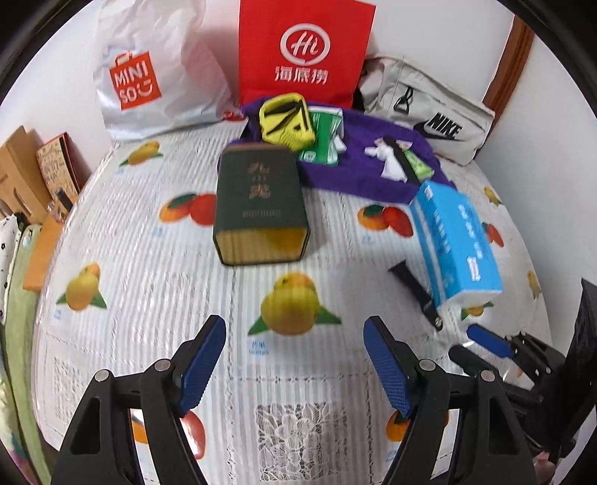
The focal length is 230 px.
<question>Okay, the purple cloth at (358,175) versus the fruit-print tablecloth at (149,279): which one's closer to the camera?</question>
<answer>fruit-print tablecloth</answer>
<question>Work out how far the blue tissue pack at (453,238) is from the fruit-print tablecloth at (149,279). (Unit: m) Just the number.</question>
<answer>0.329</answer>
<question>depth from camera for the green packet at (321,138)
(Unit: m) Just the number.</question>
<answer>0.284</answer>
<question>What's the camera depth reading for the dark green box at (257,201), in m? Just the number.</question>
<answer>0.187</answer>
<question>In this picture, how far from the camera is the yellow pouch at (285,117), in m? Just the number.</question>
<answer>0.281</answer>
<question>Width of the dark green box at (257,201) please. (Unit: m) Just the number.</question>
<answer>0.076</answer>
